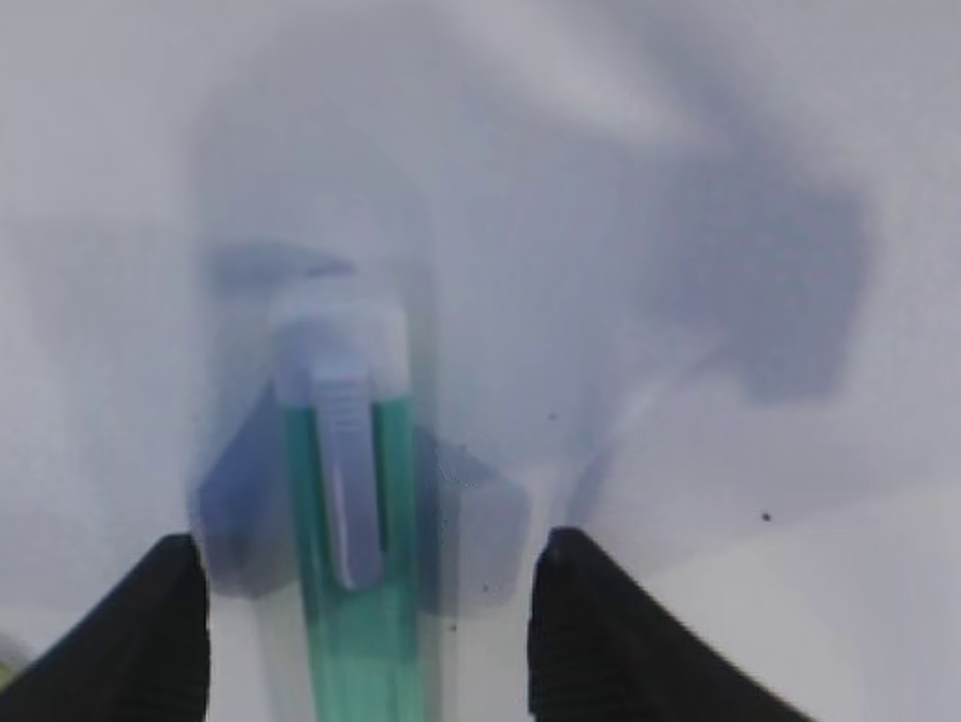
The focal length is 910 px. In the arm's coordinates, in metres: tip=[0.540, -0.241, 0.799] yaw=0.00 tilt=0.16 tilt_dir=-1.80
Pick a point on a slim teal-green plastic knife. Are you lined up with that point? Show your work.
Slim teal-green plastic knife: at (364, 607)
Where the gripper would land: (362, 559)
Offset right in the picture: about 0.001 m
Offset up in the picture: about -0.002 m
Picture right, in the arm's axes = (cos(yaw), sin(yaw)) = (cos(0.00), sin(0.00)) = (1.000, 0.000)
Picture up, in the arm's axes = (-sin(yaw), cos(yaw)) = (0.000, 1.000)
Move = offset right * picture right + offset up * picture up = 0.001 * (1.000, 0.000) + (-0.002) * (0.000, 1.000) = (0.001, -0.002) m
New position = tip + move = (0.540, -0.241) + (0.001, -0.002) = (0.541, -0.243) m
Distance to move = sqrt(0.001^2 + (-0.002)^2) = 0.002 m
Lined up (within 0.02 m)? 0.002 < 0.02, so yes
